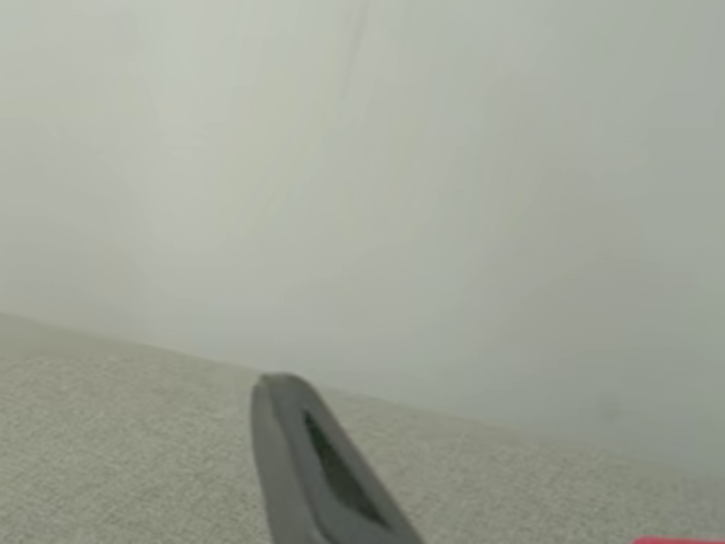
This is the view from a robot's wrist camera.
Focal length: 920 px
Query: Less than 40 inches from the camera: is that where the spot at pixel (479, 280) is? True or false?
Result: True
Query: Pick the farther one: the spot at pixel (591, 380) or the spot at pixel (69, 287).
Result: The spot at pixel (69, 287) is further away.
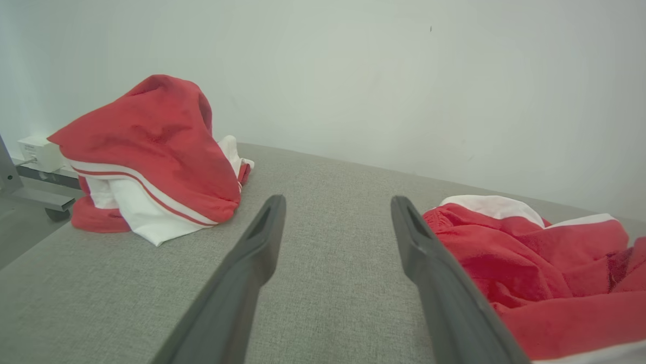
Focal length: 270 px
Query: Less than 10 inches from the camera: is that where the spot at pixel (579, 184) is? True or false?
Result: False
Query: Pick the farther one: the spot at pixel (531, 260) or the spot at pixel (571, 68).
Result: The spot at pixel (571, 68) is further away.
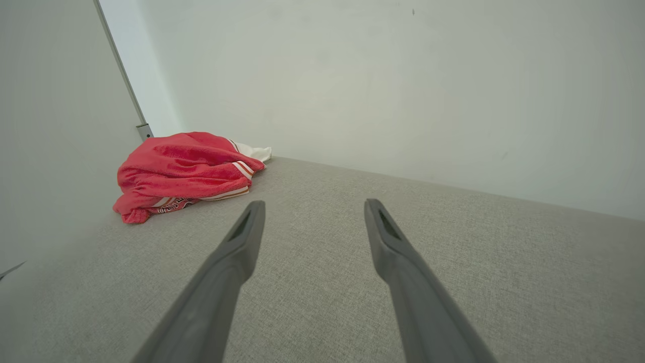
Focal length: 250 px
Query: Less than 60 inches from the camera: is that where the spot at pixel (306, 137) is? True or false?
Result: True
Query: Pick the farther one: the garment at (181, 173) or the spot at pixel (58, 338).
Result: The garment at (181, 173) is further away.
